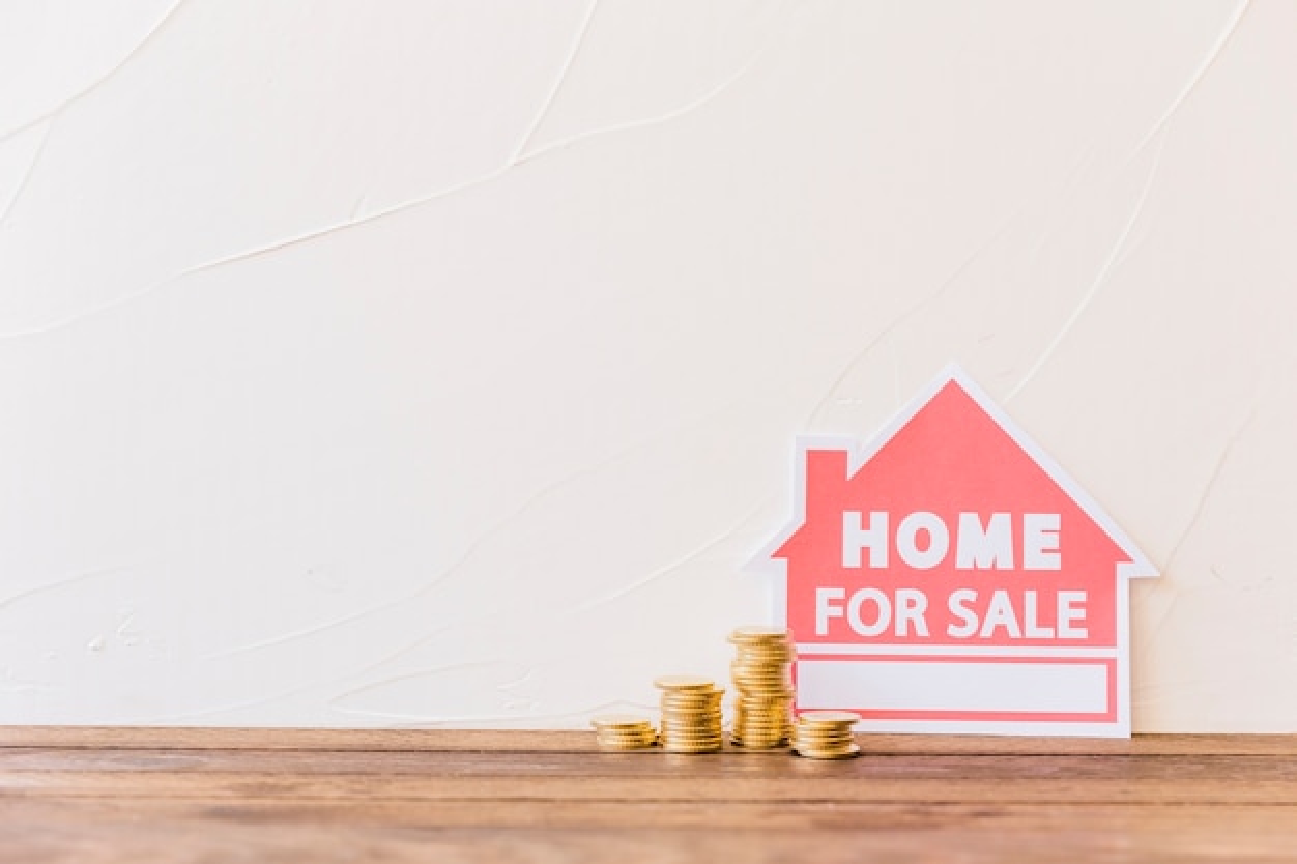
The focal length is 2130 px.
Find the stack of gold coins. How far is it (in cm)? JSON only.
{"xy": [761, 686], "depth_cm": 75.3}
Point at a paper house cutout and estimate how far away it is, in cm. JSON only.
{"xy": [956, 579], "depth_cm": 78.0}
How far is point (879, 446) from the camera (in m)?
0.784
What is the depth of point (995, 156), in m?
0.788
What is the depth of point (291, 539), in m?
0.789
